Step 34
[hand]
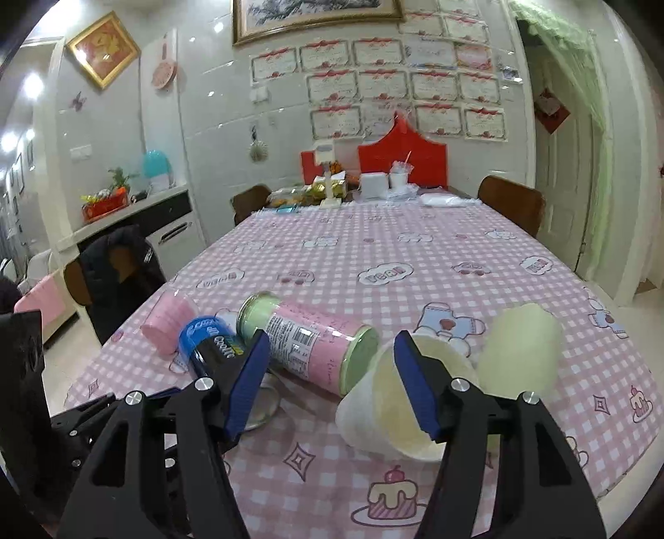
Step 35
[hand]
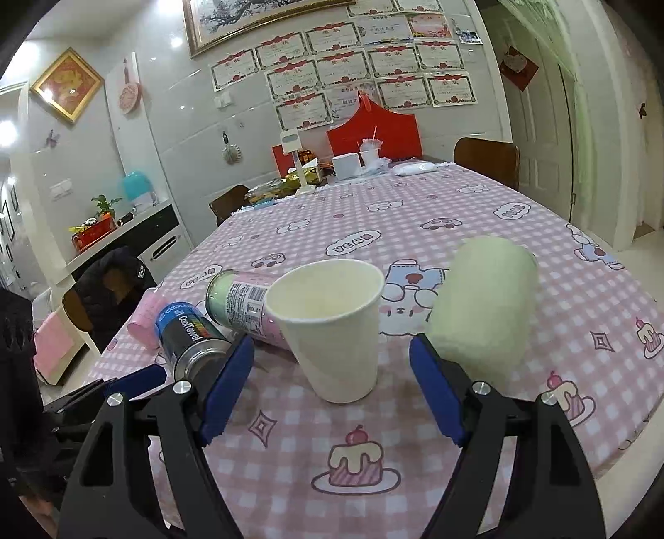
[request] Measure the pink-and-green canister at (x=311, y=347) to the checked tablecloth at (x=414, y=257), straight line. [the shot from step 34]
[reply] About 31.5 cm.
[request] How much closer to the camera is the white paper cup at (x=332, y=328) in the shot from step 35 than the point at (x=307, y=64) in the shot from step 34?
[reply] 89.1 cm.
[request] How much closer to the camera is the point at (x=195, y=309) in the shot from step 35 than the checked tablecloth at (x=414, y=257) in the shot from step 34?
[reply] 20.2 cm.
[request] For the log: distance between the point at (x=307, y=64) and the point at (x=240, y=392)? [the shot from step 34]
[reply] About 146.9 cm.
